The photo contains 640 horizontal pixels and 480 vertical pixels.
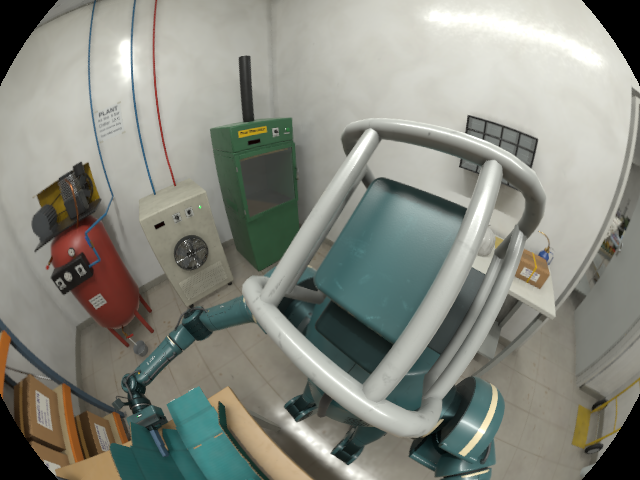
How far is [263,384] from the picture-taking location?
3.790ft

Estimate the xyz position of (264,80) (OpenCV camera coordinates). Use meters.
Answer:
(-0.587, -1.688, 1.775)

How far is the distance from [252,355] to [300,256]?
4.988 ft

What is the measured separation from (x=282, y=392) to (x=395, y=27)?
2.49 meters

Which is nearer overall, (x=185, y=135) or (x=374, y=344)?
(x=374, y=344)

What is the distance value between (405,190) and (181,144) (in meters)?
2.08

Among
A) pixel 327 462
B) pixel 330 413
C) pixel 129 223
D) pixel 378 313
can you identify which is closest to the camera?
pixel 378 313

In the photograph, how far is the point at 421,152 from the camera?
121.7 centimetres

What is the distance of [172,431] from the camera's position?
320mm

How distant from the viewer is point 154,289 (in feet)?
5.83

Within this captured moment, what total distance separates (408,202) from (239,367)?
156.0 cm

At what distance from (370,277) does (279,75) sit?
2.39 metres

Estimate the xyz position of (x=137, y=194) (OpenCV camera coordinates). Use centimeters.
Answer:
(-163.3, -40.7, 139.5)

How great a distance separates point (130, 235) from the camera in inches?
57.53

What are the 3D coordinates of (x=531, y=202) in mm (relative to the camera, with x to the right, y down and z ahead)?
(135, -24, 87)

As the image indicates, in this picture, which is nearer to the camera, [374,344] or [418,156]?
[374,344]

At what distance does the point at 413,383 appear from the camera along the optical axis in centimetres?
22.4

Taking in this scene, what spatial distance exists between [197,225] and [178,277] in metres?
0.46

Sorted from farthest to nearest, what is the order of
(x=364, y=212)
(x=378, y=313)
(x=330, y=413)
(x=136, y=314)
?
1. (x=136, y=314)
2. (x=330, y=413)
3. (x=364, y=212)
4. (x=378, y=313)

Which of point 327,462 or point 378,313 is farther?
point 327,462

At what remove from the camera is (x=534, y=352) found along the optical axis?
1.02m

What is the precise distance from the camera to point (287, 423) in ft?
3.09

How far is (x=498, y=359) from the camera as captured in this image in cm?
83.0
